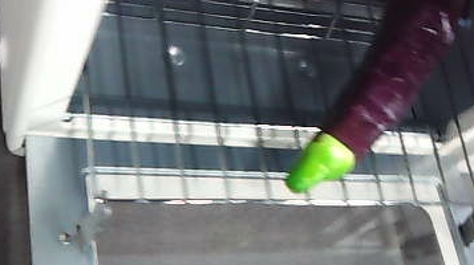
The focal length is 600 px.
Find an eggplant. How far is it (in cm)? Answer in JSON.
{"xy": [424, 12], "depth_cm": 32.2}
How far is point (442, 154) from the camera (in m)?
0.406
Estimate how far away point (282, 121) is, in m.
0.384
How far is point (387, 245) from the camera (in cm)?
42.6
